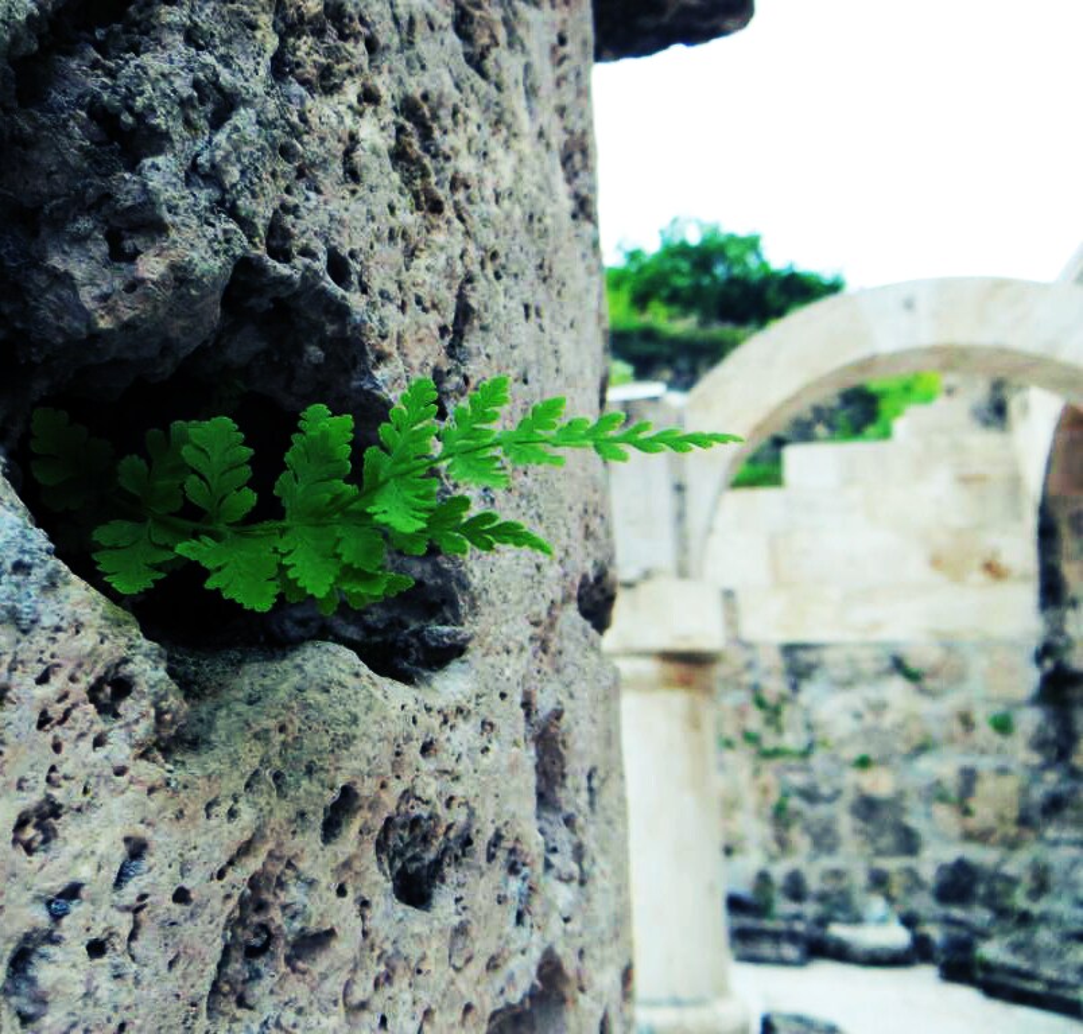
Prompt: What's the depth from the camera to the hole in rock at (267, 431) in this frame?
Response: Roughly 39.7 cm

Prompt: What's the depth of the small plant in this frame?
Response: Roughly 35.9 cm

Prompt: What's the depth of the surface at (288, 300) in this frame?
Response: Roughly 37.8 cm

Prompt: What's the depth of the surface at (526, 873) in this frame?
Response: Roughly 41.1 cm

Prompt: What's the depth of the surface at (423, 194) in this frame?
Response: Roughly 40.2 cm

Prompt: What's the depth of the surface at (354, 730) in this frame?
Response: Roughly 37.2 cm

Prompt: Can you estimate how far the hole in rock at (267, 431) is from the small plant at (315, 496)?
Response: Roughly 4.2 cm

